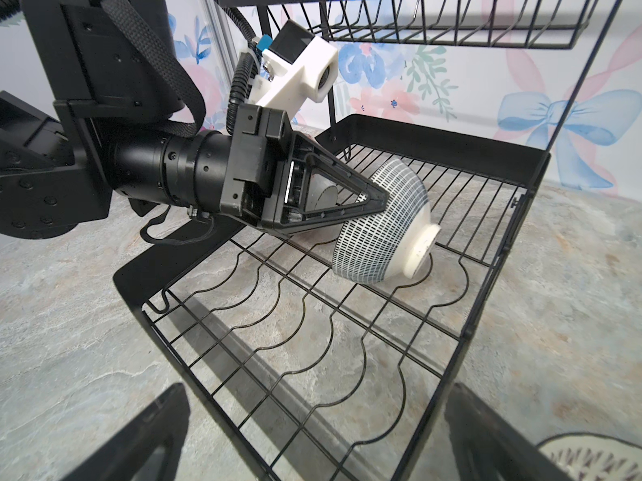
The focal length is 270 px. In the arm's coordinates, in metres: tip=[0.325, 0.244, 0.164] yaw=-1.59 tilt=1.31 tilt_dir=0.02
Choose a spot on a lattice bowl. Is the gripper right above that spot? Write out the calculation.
Lattice bowl: pixel (386, 236)
Spot straight below the gripper: below the image
Gap right in the image: about 0.044 m
Gap up in the image: about 0.122 m
Image right, in the arm's axes = (cos(yaw), sin(yaw)) = (cos(-1.59), sin(-1.59)) = (-0.019, -1.000)
Image up, in the arm's axes = (-sin(yaw), cos(yaw)) = (1.000, -0.019)
Move = gap right * image right + gap up * image up = 0.044 * (-0.019, -1.000) + 0.122 * (1.000, -0.019) = (0.121, -0.046) m
Target = tip + move = (0.325, 0.244) + (0.121, -0.046) = (0.446, 0.198) m
Distance to move = sqrt(0.121^2 + (-0.046)^2) = 0.129 m
Lined up (within 0.02 m)? 0.129 >= 0.02, so no
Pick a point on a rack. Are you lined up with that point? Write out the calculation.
Rack: pixel (445, 138)
Spot straight below the gripper: below the image
Gap right in the image: about 0.163 m
Gap up in the image: about 0.343 m
Image right, in the arm's axes = (cos(yaw), sin(yaw)) = (cos(-1.59), sin(-1.59)) = (-0.019, -1.000)
Image up, in the arm's axes = (-sin(yaw), cos(yaw)) = (1.000, -0.019)
Move = gap right * image right + gap up * image up = 0.163 * (-0.019, -1.000) + 0.343 * (1.000, -0.019) = (0.340, -0.170) m
Target = tip + move = (0.325, 0.244) + (0.340, -0.170) = (0.665, 0.074) m
Distance to move = sqrt(0.340^2 + (-0.170)^2) = 0.380 m
Lined up (within 0.02 m)? 0.380 >= 0.02, so no
